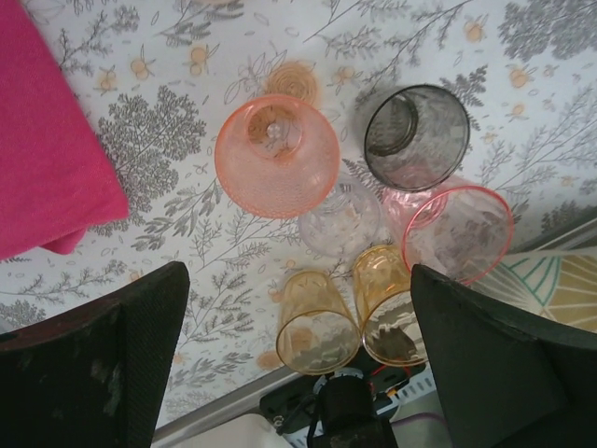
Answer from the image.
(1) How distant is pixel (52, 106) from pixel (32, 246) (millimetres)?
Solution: 111
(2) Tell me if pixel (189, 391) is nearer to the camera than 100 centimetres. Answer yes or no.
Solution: yes
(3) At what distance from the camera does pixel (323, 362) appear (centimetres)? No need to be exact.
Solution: 32
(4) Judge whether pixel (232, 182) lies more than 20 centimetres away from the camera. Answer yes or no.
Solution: yes
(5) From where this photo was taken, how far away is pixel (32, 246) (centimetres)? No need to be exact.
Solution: 29
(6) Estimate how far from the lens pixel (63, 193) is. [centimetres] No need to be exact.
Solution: 29
